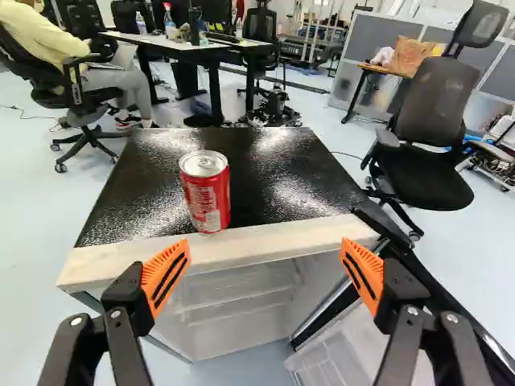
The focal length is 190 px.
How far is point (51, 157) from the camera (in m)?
1.633
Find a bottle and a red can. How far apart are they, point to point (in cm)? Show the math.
Bottle: pixel (142, 27), depth: about 157.2 cm
Red can: pixel (204, 168), depth: about 21.3 cm
Difference across the image: about 171.9 cm
Depth difference = 157.2 - 21.3 = 135.9 cm
Distance = sqrt(difference across the image^2 + depth difference^2) = sqrt(171.9^2 + 135.9^2) = 219.1 cm
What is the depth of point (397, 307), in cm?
11.1
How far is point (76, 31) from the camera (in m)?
1.970
